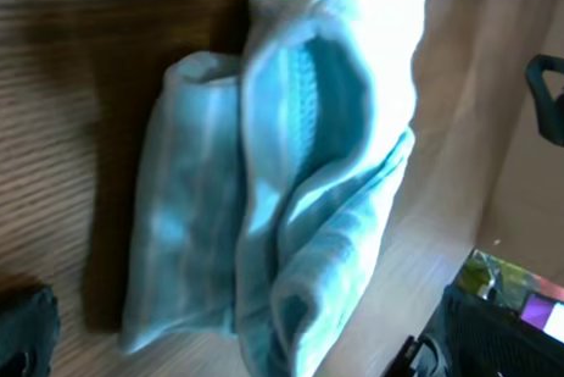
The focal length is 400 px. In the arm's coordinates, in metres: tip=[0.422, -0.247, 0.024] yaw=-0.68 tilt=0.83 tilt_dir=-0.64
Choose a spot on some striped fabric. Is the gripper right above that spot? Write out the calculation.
Striped fabric: at (279, 138)
Going straight down, the gripper lands at: (191, 266)
Error right in the image ≈ 0.017 m
Error up in the image ≈ 0.037 m
Image right, in the arm's axes = (cos(yaw), sin(yaw)) = (cos(-0.68), sin(-0.68)) = (0.778, -0.629)
Image up, in the arm's axes = (-sin(yaw), cos(yaw)) = (0.629, 0.778)
Move = error right × image right + error up × image up = 0.017 × (0.778, -0.629) + 0.037 × (0.629, 0.778) = (0.036, 0.018) m
New position = tip + move = (0.422, -0.247) + (0.036, 0.018) = (0.458, -0.229) m
Distance to move = √(0.036² + 0.018²) = 0.040 m
Lined up (within 0.02 m)? 0.040 ≥ 0.02, so no
